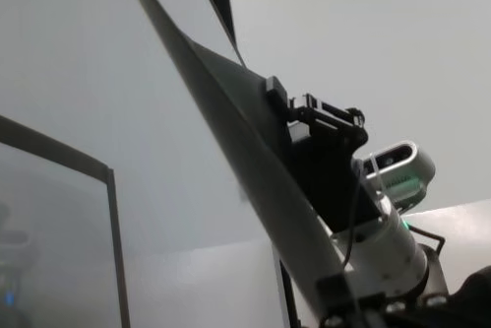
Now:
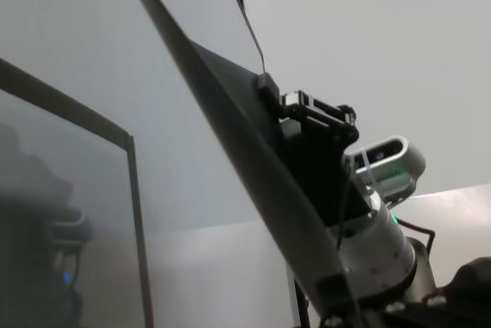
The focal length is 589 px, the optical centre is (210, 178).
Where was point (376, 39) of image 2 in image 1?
[366, 56]
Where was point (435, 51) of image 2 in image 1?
[424, 66]
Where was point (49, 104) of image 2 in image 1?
[24, 146]
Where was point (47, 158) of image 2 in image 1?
[22, 197]
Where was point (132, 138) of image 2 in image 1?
[112, 171]
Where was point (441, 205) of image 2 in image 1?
[434, 217]
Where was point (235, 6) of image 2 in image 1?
[223, 30]
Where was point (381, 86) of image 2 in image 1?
[372, 101]
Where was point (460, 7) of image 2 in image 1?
[446, 22]
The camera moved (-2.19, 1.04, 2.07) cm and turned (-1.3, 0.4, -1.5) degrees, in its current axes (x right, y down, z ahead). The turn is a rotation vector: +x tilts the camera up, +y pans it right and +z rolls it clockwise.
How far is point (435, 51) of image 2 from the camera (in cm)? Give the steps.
Match in image 1: (424, 66)
Lens distortion: small
With the camera's turn undone = (424, 66) rotated by (1.3, -0.4, 1.5) degrees = (423, 58)
Shift in x = 423 - 435 = -12 px
Pixels from centre = 423 - 210 = 213 px
Depth = (focal length · move right - pixels from centre · move ahead) / shift = (589 · (-2.19) - 213 · 2.07) / (-12) = (-1289.91 - 440.91) / (-12) = -1730.82 / (-12) = 144.2 cm
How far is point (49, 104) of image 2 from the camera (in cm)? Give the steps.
Match in image 1: (24, 146)
Lens distortion: small
With the camera's turn undone = (24, 146) rotated by (1.3, -0.4, 1.5) degrees = (20, 128)
Shift in x = 20 - 49 = -29 px
Pixels from centre = 20 - 210 = -190 px
Depth = (focal length · move right - pixels from centre · move ahead) / shift = (589 · (-2.19) - (-190) · 2.07) / (-29) = (-1289.91 - (-393.3)) / (-29) = -896.61 / (-29) = 30.9 cm
